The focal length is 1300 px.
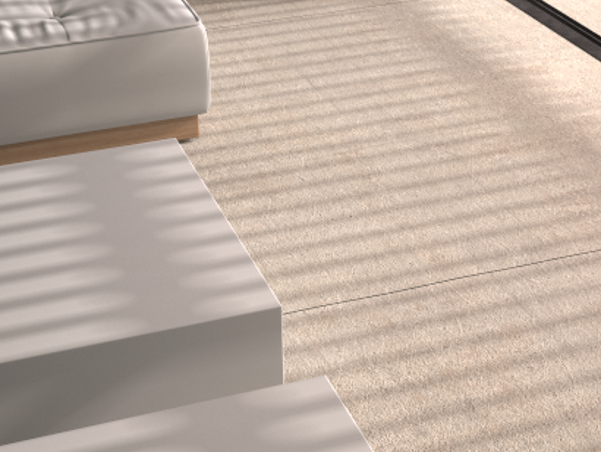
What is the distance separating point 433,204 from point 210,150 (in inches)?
29.5

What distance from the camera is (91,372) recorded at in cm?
263

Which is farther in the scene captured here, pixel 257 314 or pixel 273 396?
pixel 257 314

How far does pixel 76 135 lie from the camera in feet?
12.7

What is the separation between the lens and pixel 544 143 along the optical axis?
13.0 ft

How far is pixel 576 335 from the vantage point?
3.04m

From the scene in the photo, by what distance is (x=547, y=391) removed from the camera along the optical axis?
285cm

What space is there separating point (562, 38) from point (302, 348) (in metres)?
2.20

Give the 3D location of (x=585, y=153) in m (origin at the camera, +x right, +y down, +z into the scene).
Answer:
(0.85, -0.22, 3.89)

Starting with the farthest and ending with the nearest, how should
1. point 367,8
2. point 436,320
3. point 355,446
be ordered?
point 367,8 > point 436,320 > point 355,446

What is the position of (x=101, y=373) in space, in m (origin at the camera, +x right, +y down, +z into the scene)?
(-0.40, 0.30, 2.64)

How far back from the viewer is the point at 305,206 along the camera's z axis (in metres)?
3.63

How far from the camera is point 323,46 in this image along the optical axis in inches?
186

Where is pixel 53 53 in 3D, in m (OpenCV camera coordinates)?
(-0.71, -0.50, 3.70)

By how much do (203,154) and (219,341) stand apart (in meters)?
1.33

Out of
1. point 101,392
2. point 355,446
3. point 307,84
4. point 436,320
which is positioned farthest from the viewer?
point 307,84

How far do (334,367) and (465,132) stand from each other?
133 centimetres

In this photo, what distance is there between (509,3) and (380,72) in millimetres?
882

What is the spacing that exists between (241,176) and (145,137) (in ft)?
1.18

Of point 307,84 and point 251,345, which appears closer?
point 251,345

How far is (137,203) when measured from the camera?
3129mm

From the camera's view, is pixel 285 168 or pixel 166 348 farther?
pixel 285 168

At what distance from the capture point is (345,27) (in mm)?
4896
